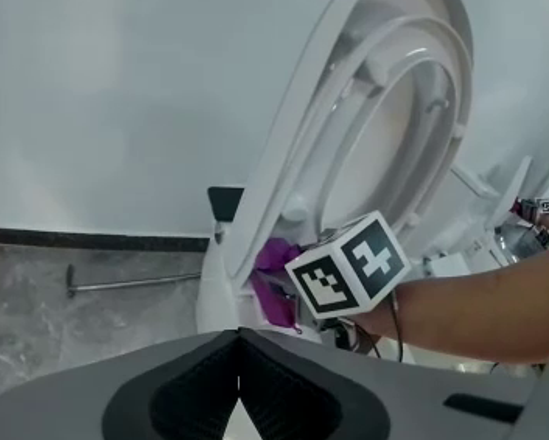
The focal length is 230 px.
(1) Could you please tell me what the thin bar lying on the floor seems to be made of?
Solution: Metal, by the look of it
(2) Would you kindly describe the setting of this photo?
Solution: It looks like a bathroom with a toilet, pale walls and a grey floor.
(3) Which one is less deep in the scene, the metal bar at 134,279 or the plain white wall at 114,17?
Solution: plain white wall
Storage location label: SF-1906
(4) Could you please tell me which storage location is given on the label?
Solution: The storage location given is SF-1906.
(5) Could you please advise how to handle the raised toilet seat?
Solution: Hold the edge and lower it gently
(6) Is point 120,148 more distant from the camera than 30 cm? Write 1 for yes and 0 for no.
Solution: 1
(7) Distance to point 271,108 exceeds distance to point 67,42 by how much? Answer in cm.
Solution: 30.2
